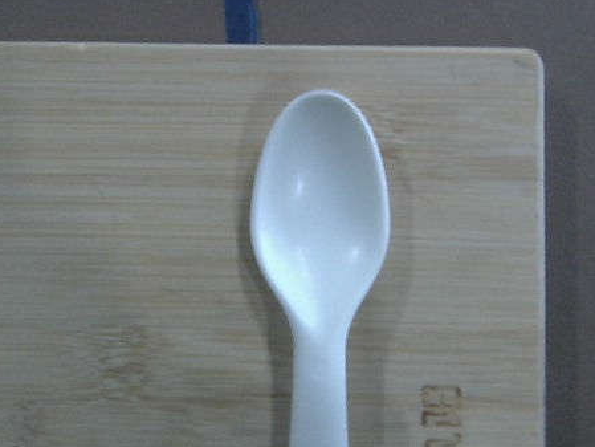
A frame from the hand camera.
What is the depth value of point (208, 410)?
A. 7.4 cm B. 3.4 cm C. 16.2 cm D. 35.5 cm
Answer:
C.
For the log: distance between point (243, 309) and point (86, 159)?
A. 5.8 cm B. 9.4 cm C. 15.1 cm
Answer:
A.
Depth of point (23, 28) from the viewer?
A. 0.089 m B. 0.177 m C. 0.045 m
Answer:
B.
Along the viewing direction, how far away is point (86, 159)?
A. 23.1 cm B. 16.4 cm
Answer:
B.
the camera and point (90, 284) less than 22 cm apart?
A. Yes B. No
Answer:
A.
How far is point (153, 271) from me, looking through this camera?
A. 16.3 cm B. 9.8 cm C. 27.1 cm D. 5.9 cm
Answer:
A.
